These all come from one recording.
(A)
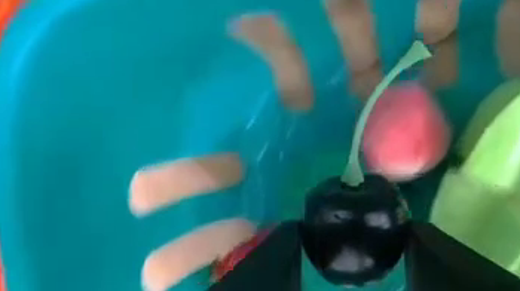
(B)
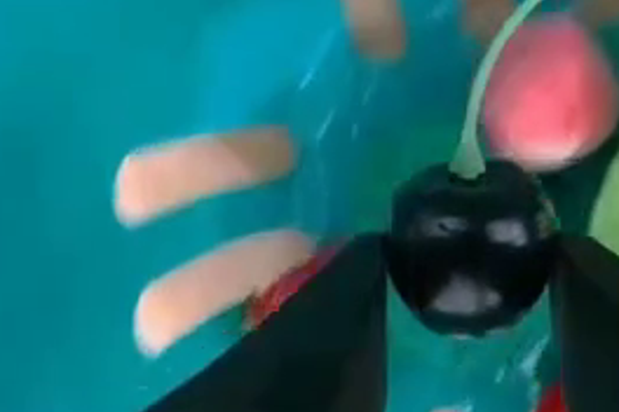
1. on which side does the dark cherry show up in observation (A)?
right
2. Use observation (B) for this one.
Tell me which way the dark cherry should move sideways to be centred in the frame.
left
